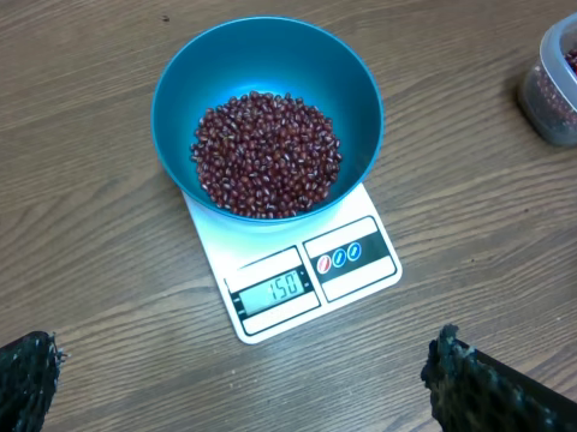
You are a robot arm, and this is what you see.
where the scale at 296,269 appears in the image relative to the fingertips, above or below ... above
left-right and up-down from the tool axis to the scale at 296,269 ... right: 0.04 m and down: 0.11 m
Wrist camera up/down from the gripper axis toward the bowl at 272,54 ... up
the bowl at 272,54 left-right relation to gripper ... right
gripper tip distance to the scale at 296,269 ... 0.24 m
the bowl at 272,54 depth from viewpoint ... 0.33 m
